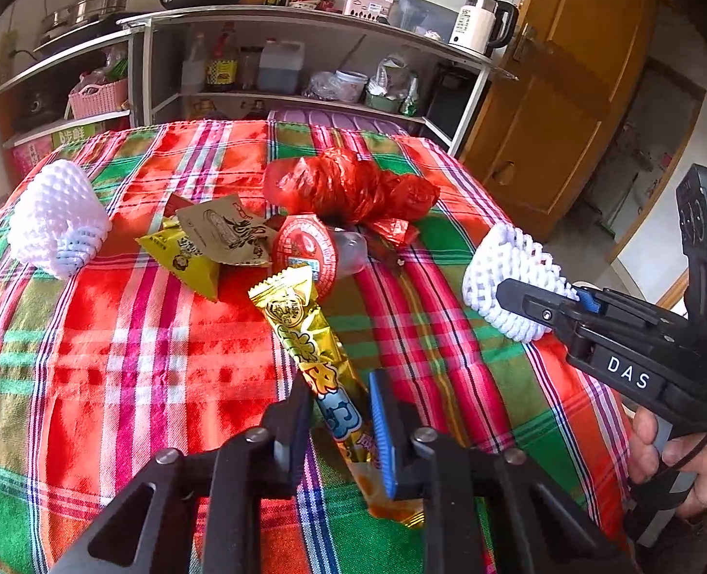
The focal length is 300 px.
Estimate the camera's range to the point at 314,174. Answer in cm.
about 18.0 cm

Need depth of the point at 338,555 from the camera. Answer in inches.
about 3.1 in

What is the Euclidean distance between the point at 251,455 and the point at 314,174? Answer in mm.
about 163 mm

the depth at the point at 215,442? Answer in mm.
about 99 mm

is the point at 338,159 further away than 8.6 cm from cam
yes

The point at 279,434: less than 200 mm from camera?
yes

